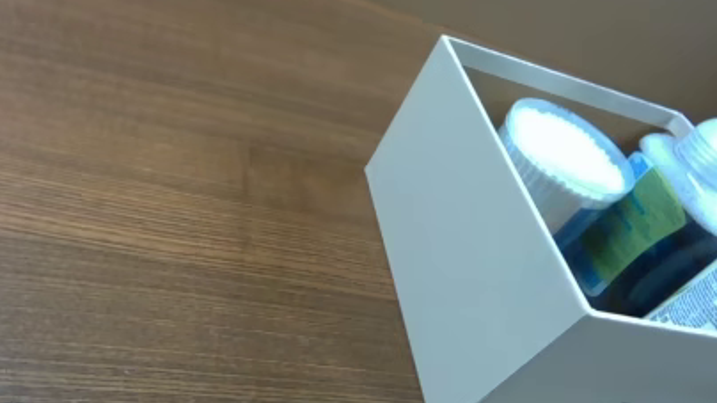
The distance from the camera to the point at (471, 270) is ten inches.
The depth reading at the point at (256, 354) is ten inches.
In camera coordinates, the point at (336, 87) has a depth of eighteen inches.
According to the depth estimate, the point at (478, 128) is eleven inches from the camera.
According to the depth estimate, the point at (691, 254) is thirteen inches from the camera.
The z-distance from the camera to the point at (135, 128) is thirteen inches.
